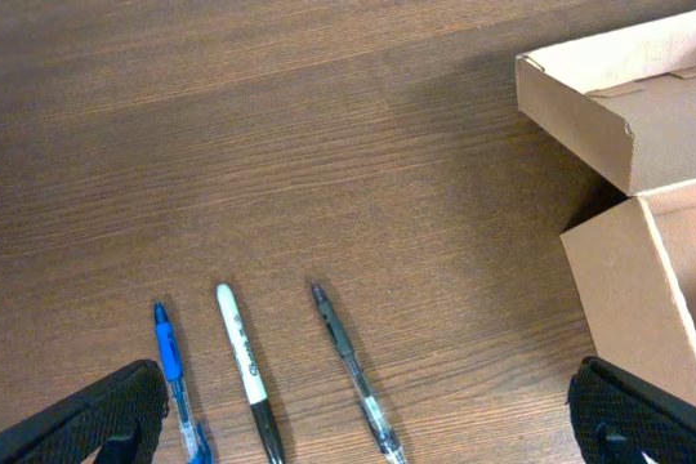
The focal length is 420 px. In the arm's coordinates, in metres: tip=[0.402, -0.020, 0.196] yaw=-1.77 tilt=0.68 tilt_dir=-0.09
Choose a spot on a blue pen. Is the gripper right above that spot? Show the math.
Blue pen: pixel (195, 442)
Going straight down, the gripper lands at: (399, 343)
Error right in the image: about -0.140 m
Error up in the image: about -0.067 m
Image right, in the arm's axes = (cos(yaw), sin(yaw)) = (cos(-1.77), sin(-1.77)) = (-0.198, -0.980)
Image up, in the arm's axes = (-sin(yaw), cos(yaw)) = (0.980, -0.198)
Move = error right * image right + error up * image up = -0.140 * (-0.198, -0.980) + (-0.067) * (0.980, -0.198) = (-0.038, 0.150) m
Target = tip + move = (0.402, -0.020) + (-0.038, 0.150) = (0.364, 0.130) m
Distance to move = sqrt((-0.038)^2 + 0.150^2) = 0.155 m
Lined up (within 0.02 m)? 0.155 >= 0.02, so no
